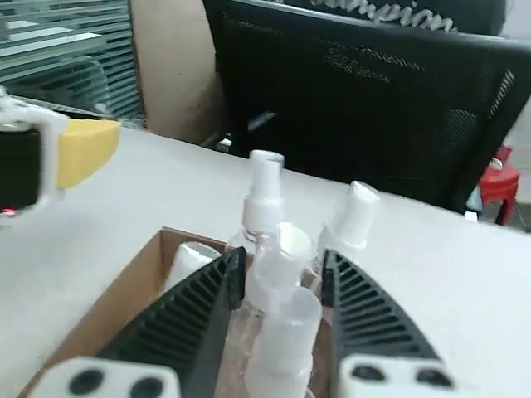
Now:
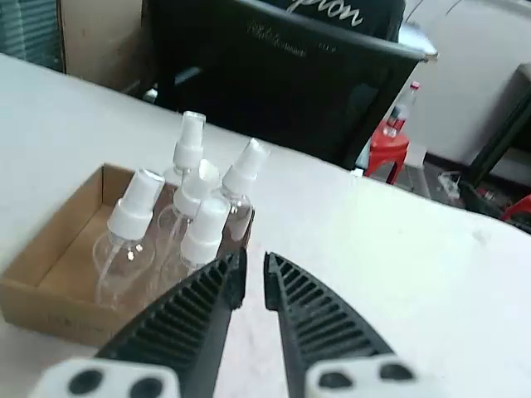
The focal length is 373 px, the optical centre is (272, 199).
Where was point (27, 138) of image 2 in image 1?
[90, 201]
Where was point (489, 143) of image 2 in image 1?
out of view
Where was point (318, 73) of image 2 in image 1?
[411, 100]
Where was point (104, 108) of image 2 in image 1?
[174, 161]
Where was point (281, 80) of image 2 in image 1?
[366, 114]
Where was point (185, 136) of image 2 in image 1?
[257, 185]
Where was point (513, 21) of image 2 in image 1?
out of view
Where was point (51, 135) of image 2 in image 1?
[115, 195]
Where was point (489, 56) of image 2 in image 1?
out of view
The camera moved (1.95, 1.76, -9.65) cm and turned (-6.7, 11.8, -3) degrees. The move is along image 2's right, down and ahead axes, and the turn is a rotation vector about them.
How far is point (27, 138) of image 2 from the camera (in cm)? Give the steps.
Match in image 1: (90, 201)
Lens distortion: small
With the camera's turn undone = (90, 201) rotated by (6.7, -11.8, 3) degrees = (-18, 141)
Shift in x = -18 - 27 = -45 px
Pixels from centre = -18 - 272 = -290 px
Depth = (focal length * move right - pixels from centre * move ahead) / shift = (373 * 1.95 - (-290) * (-9.65)) / (-45) = (727.35 - 2798.5) / (-45) = -2071.15 / (-45) = 46.0 cm
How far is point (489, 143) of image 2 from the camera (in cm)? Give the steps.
Match in image 1: out of view, so can't triangulate
Depth by eye ≈ 223.5 cm
